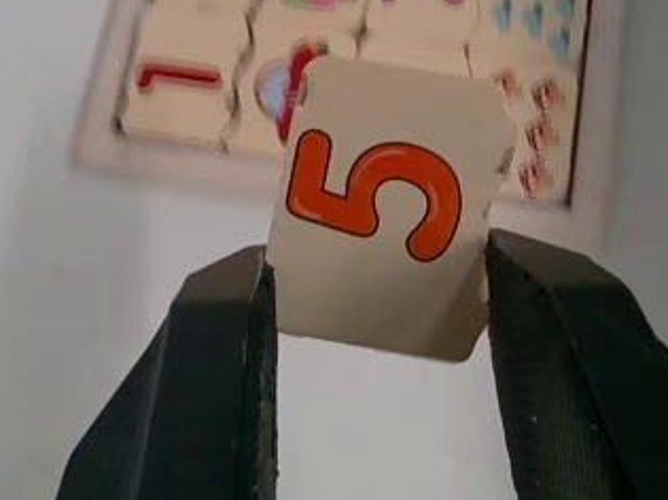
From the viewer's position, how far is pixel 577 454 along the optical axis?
2.84 inches

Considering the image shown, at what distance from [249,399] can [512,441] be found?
39mm

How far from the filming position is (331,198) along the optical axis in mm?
101

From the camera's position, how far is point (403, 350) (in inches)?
4.12

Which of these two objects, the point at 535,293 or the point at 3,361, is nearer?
the point at 535,293

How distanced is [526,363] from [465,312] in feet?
0.05

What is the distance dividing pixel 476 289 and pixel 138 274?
115 mm

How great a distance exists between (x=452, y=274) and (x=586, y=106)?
12.0 cm

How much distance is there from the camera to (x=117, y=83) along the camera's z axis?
20.4cm

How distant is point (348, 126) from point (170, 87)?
11.2 cm

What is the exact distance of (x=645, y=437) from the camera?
6.6 centimetres

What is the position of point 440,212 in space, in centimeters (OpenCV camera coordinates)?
(1.3, -0.5, 10.1)

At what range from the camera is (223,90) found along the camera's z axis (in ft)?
0.66

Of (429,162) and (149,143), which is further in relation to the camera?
(149,143)

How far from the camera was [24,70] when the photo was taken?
0.686 feet

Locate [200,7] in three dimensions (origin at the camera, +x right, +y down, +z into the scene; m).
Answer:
(-0.034, -0.061, 0.206)

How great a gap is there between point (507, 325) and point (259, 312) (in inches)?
1.18

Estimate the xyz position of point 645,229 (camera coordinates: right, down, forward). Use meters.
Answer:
(0.074, -0.005, 0.201)

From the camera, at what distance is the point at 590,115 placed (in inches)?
8.07

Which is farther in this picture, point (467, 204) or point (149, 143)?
point (149, 143)

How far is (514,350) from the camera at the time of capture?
9.4 centimetres
